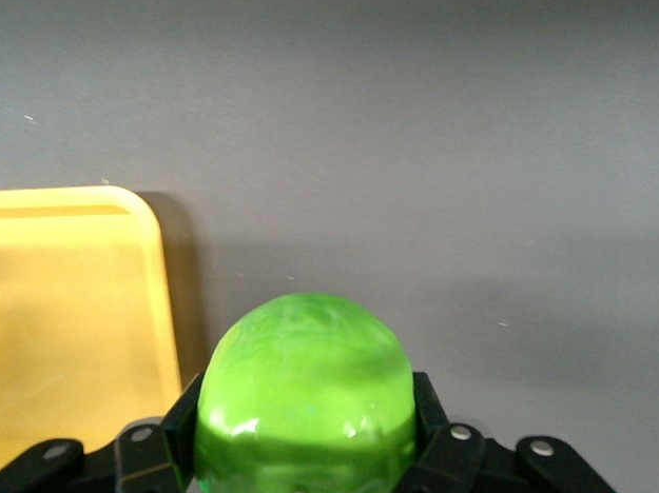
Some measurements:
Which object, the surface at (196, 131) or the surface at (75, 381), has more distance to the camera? Of the two, the surface at (196, 131) and the surface at (75, 381), the farther is the surface at (75, 381).
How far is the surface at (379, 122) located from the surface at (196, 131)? The Euclidean distance from the surface at (379, 122) to the surface at (196, 131) measures 13.8 centimeters.
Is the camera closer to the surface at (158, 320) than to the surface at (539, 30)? No.
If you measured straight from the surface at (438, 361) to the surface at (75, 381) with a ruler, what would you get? The straight-line distance between the surface at (438, 361) and the surface at (75, 381) is 32.4 centimeters.
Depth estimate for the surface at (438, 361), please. The surface at (438, 361) appears at a camera distance of 31.8 centimeters.
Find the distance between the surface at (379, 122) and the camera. The distance from the camera to the surface at (379, 122) comes out to 29.0 centimeters.
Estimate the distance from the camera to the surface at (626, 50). Looking through the camera, the surface at (626, 50) is about 26.0 centimeters away.
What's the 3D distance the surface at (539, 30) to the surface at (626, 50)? The real-world distance between the surface at (539, 30) and the surface at (626, 50) is approximately 5.6 centimeters.
